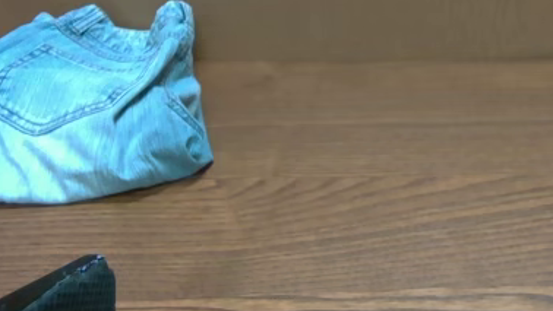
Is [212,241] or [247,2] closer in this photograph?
[212,241]

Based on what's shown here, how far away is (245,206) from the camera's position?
0.384m

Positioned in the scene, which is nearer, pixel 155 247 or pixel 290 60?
pixel 155 247

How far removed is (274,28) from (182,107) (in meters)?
0.242

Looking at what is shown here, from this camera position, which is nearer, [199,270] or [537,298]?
[537,298]

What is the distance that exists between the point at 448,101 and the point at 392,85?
7.0 cm

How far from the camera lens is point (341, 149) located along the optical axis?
44.2cm

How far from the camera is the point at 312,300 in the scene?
0.304 m

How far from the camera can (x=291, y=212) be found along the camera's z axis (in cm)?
37.3

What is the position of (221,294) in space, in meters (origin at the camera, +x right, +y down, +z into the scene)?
(-0.033, 0.087, 0.315)

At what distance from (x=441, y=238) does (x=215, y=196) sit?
0.587 ft

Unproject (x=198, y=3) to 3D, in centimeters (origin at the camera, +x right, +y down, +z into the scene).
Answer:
(-9.3, -18.3, 57.5)

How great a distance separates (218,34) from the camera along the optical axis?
0.598 m

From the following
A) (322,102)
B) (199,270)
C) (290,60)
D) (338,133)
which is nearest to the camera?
(199,270)

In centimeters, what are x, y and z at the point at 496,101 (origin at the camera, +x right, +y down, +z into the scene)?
(24.5, -6.0, 49.9)

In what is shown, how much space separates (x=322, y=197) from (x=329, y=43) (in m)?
0.278

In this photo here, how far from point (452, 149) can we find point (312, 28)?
0.823 ft

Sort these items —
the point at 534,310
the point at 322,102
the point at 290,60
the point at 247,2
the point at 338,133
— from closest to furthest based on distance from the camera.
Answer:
the point at 534,310, the point at 338,133, the point at 322,102, the point at 247,2, the point at 290,60

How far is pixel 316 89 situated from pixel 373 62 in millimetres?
108

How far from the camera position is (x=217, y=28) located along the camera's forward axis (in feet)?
1.950

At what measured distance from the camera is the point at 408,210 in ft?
1.194

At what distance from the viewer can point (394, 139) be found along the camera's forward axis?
17.73 inches

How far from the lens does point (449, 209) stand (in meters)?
0.362
